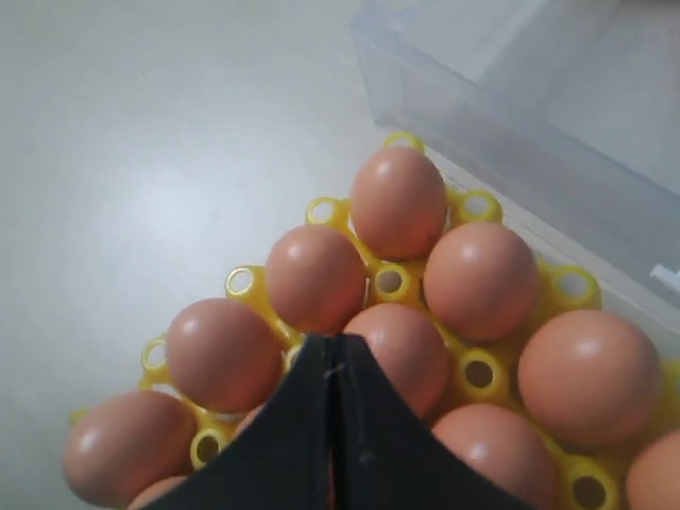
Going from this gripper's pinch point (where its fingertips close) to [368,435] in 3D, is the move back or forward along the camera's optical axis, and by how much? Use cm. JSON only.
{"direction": "back", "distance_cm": 4.3}

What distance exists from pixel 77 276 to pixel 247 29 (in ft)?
0.639

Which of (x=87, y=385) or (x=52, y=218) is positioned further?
(x=52, y=218)

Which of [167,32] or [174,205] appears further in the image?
[167,32]

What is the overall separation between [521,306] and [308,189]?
0.146 metres

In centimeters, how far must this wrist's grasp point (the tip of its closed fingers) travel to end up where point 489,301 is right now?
8.2

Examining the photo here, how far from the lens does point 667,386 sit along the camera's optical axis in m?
0.177

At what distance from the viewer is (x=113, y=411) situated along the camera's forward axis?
0.666ft

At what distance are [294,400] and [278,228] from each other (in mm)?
208

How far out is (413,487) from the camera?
6.3 centimetres

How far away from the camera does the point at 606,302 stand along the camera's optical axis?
0.235 meters

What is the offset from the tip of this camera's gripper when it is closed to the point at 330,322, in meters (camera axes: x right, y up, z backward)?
(-0.002, -0.004, -0.089)

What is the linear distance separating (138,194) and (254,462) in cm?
28.7

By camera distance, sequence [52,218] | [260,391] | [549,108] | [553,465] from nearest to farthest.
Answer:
[553,465] < [260,391] < [549,108] < [52,218]

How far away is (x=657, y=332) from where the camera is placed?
0.739 feet

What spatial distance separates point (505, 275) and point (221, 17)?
11.34 inches

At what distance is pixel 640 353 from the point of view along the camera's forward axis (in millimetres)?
160

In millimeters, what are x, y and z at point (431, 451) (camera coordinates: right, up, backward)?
(13, -30, -73)

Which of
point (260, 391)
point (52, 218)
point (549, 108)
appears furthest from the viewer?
point (52, 218)

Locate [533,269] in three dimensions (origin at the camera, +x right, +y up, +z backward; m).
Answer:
(0.069, -0.013, -0.186)

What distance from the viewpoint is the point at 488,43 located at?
30.2cm

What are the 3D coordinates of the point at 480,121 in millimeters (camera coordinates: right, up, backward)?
(60, 47, -222)

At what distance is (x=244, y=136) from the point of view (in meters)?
0.324

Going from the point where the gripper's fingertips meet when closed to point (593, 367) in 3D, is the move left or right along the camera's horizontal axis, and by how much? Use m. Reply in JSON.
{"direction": "right", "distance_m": 0.079}

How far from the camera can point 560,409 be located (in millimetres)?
169

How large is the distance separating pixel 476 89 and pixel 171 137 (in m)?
0.204

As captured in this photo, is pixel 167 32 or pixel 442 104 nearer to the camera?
pixel 442 104
